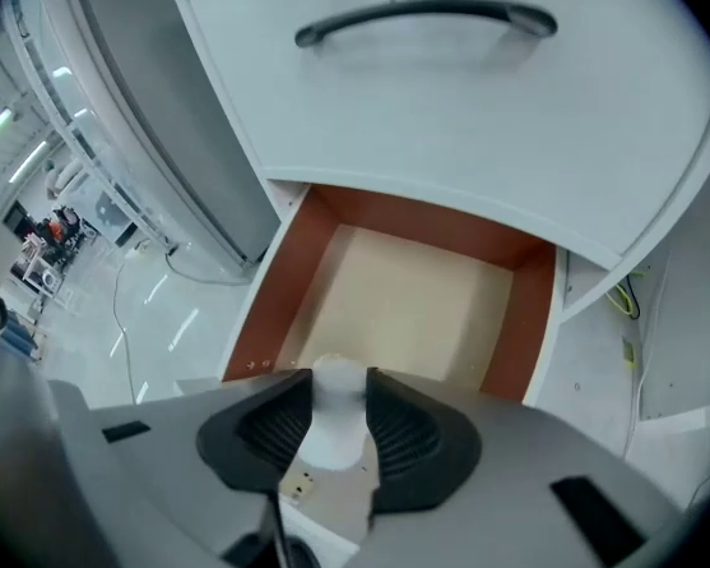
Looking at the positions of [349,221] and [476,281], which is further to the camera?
[349,221]

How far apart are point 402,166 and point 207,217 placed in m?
0.358

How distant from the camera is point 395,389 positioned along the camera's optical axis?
8.7cm

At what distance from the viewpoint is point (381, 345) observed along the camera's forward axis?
0.843 ft

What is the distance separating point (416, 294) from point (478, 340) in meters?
0.103

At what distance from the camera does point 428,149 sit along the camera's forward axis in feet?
0.287

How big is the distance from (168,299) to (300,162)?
2.312 feet

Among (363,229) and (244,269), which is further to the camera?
(244,269)

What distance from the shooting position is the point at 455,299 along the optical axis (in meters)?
0.245

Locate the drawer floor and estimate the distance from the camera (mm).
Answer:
(423, 290), 258 mm

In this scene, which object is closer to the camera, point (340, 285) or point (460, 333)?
point (460, 333)

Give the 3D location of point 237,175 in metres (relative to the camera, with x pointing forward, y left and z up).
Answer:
(0.313, 0.232, 0.218)

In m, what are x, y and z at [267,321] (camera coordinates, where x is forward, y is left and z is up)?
(0.236, 0.115, -0.049)

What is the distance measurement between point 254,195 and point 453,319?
17.54 inches

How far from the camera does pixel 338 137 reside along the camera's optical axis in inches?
4.06

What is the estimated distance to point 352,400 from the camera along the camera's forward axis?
0.360 feet

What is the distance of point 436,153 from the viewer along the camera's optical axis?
3.44 inches

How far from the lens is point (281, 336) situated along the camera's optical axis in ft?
0.902
